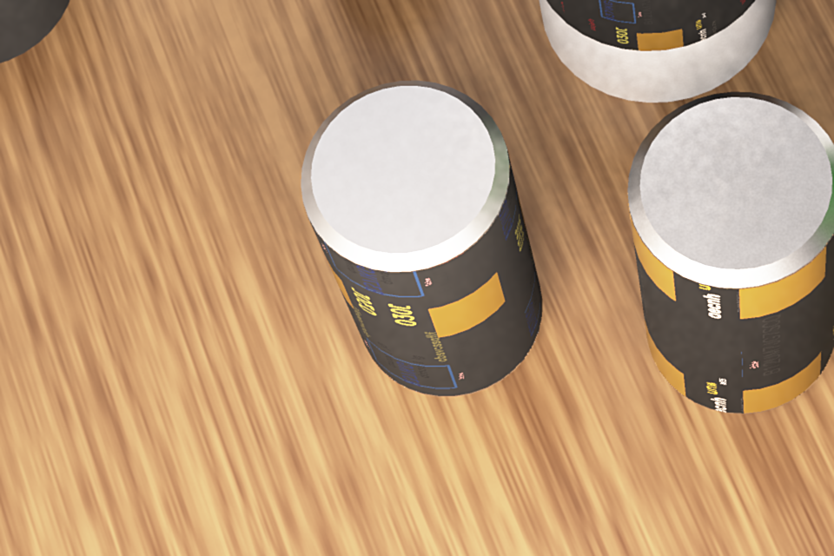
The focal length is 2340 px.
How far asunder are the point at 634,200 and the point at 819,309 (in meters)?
0.077

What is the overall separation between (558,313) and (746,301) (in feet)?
0.435

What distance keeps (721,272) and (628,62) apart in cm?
15.5

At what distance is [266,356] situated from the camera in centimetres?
84.5

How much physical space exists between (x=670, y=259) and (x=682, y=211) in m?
0.015

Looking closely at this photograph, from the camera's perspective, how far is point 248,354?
84.7 cm

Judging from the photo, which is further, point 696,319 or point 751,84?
point 751,84

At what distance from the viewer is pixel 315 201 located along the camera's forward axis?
0.730 metres

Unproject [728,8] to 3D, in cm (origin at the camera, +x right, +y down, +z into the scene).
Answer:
(10.8, -9.4, 81.4)

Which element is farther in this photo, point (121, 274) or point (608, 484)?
point (121, 274)

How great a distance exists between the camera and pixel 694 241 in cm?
70.7

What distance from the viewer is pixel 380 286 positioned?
2.413 ft

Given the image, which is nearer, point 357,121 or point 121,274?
point 357,121

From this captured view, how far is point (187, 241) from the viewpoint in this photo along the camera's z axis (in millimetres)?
868

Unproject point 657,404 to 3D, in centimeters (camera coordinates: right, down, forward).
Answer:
(8.4, 4.4, 81.7)

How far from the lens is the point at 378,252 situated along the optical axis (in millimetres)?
720

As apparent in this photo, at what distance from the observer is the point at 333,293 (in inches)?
33.51
